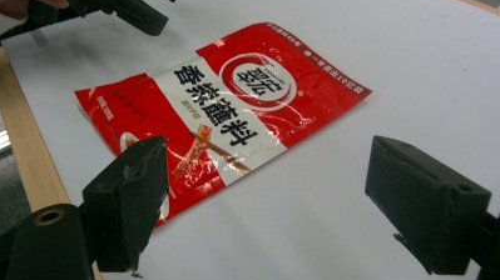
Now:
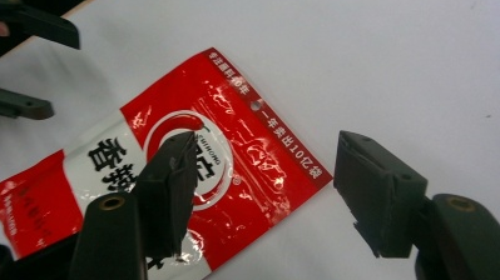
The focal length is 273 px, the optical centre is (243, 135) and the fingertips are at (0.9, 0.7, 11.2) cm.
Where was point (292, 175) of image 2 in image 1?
[340, 92]
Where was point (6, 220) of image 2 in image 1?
[102, 110]
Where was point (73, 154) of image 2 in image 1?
[158, 73]
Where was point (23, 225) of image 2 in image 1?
[120, 112]
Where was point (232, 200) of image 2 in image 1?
[298, 104]
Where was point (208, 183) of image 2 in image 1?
[278, 93]
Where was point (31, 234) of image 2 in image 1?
[130, 116]
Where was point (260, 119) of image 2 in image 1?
[311, 61]
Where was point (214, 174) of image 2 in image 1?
[282, 89]
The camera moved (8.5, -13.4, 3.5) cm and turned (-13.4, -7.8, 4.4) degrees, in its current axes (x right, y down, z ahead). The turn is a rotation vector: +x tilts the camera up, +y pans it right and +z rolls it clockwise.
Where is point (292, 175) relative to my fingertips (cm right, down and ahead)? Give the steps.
In image 1: (340, 92)
Lens distortion: small
With the camera's turn undone = (340, 92) rotated by (13.4, 7.8, -4.4) degrees = (387, 7)
Parallax in y = 7 - 175 = -168 px
Pixels from centre = 7 - 135 = -128 px
Depth = (focal length · move down - pixels from centre · move ahead) / parallax = (273 · (-13.4) - (-128) · 3.5) / (-168) = (-3658.2 - (-448)) / (-168) = -3210.2 / (-168) = 19.1 cm
Right of the camera = (x - centre x) · depth / focal length = (292 - 243) · 19.1 / 273 = 3.4 cm
Down from the camera = (y - centre y) · depth / focal length = (175 - 135) · 19.1 / 273 = 2.8 cm
From the fingertips = (right, down, depth) - fingertips = (3.4, 2.8, 19.1) - (0.9, 0.7, 11.2) = (2.5, 2.1, 7.9) cm
Between the fingers? no
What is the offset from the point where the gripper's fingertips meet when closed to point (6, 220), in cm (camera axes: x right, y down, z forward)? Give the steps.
In image 1: (102, 110)
Lens distortion: small
With the camera's turn undone = (102, 110) rotated by (13.4, 7.8, -4.4) degrees = (137, 56)
Parallax in y = 56 - 220 = -164 px
Pixels from centre = 56 - 135 = -79 px
Depth = (focal length · move down - pixels from centre · move ahead) / parallax = (273 · (-13.4) - (-79) · 3.5) / (-164) = (-3658.2 - (-276.5)) / (-164) = -3381.7 / (-164) = 20.6 cm
Right of the camera = (x - centre x) · depth / focal length = (6 - 243) · 20.6 / 273 = -17.9 cm
Down from the camera = (y - centre y) · depth / focal length = (220 - 135) · 20.6 / 273 = 6.4 cm
From the fingertips = (right, down, depth) - fingertips = (-17.9, 6.4, 20.6) - (0.9, 0.7, 11.2) = (-18.8, 5.7, 9.4) cm
Between the fingers? no
